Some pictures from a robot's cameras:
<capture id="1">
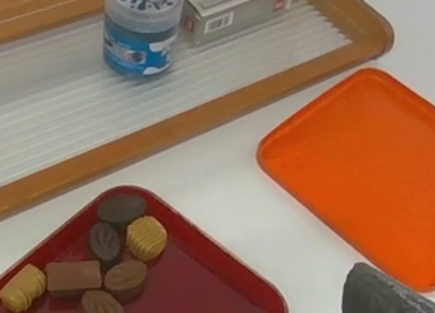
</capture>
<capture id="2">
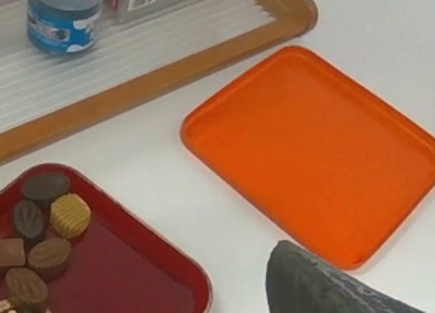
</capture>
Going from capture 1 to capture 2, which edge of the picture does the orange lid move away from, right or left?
right
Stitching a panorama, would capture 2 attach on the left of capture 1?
no
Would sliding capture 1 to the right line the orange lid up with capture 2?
no
